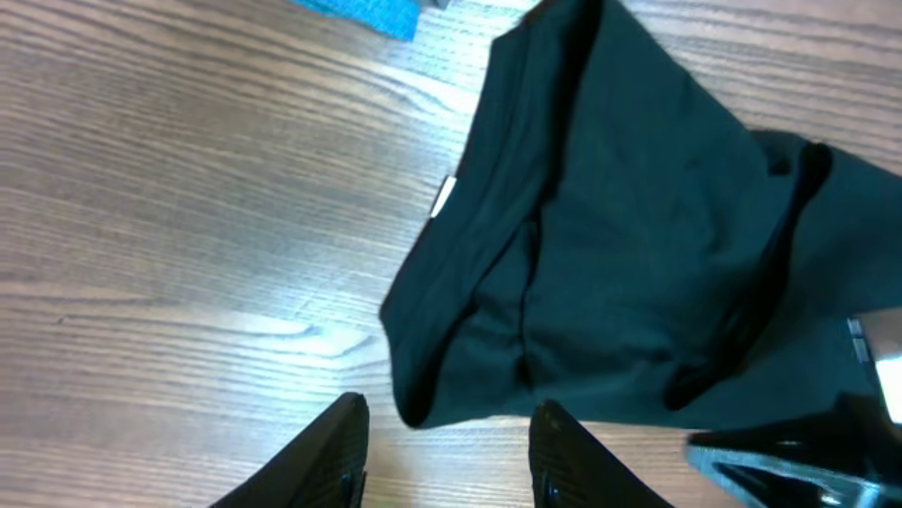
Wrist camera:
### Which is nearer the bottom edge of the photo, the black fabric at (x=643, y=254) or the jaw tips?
the jaw tips

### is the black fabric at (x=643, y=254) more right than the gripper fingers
yes

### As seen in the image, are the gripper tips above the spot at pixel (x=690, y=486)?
yes

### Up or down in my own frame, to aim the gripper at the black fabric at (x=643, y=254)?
down

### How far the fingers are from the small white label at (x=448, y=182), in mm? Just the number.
187

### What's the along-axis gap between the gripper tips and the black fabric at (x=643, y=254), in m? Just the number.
0.203

